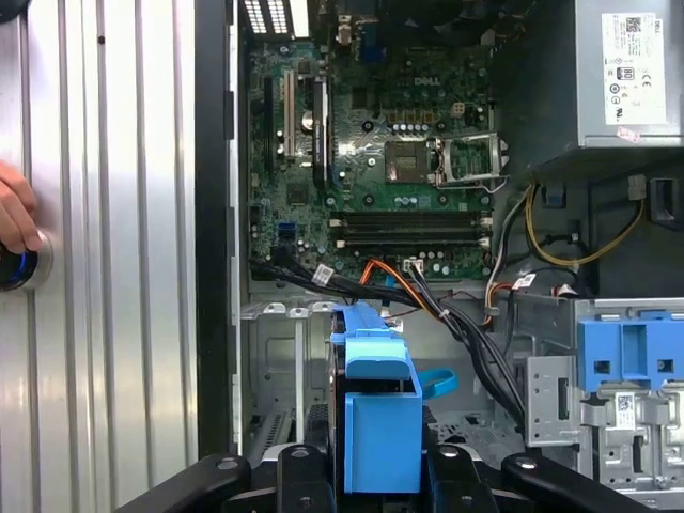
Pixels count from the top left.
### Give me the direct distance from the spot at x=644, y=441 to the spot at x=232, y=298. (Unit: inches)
Around 11.6 inches.

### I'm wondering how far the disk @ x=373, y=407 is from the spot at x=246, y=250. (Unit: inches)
Around 12.2 inches.

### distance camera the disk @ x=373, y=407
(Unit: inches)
Around 4.3 inches.

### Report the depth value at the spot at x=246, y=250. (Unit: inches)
Around 15.7 inches.

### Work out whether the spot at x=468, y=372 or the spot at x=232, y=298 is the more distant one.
The spot at x=468, y=372.

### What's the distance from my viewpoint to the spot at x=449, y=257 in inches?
Around 16.6 inches.

